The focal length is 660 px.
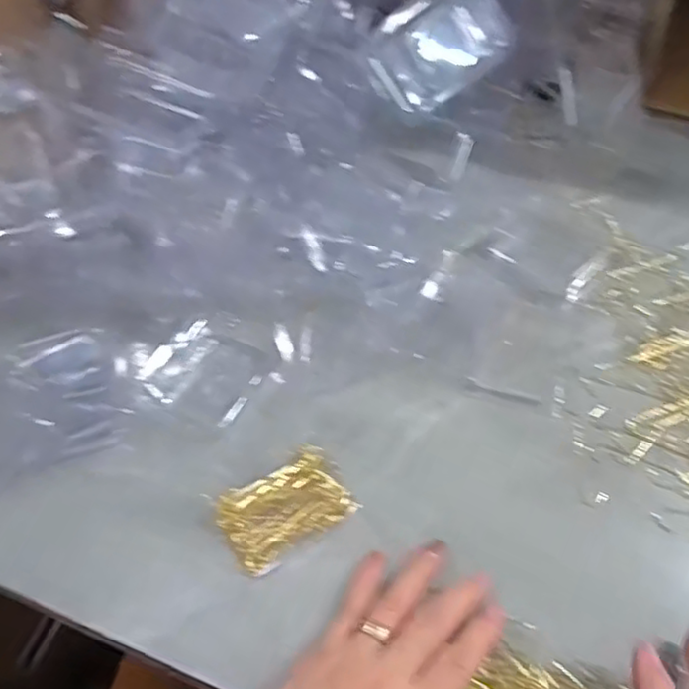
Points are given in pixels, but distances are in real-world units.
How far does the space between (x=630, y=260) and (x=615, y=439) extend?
15.2cm

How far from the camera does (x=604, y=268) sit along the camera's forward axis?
0.480m

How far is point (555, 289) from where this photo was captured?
1.557ft

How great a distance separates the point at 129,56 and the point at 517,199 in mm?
311

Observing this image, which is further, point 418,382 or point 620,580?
point 418,382

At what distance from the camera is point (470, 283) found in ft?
1.557

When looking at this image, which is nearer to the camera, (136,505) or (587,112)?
(136,505)

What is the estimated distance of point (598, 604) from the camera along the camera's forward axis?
348 mm

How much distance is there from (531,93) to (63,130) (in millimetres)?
378

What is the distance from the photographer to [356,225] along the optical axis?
0.498m

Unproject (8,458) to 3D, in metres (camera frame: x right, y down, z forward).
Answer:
(-0.202, 0.069, 0.413)

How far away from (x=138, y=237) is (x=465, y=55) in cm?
30.1

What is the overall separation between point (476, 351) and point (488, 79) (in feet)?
0.824

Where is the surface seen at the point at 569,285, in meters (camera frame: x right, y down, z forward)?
(0.165, -0.043, 0.475)

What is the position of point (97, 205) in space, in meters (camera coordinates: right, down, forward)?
(-0.174, -0.099, 0.481)

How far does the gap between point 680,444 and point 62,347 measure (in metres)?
0.395

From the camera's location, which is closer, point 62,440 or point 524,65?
point 62,440

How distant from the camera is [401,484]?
15.54 inches

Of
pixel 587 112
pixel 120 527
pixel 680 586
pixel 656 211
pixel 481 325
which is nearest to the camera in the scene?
pixel 680 586

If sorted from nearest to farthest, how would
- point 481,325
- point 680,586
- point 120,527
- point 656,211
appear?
point 680,586 < point 120,527 < point 481,325 < point 656,211

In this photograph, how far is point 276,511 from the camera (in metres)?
0.383

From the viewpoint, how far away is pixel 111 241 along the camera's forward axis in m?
0.481

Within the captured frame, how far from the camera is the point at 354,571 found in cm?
36.5
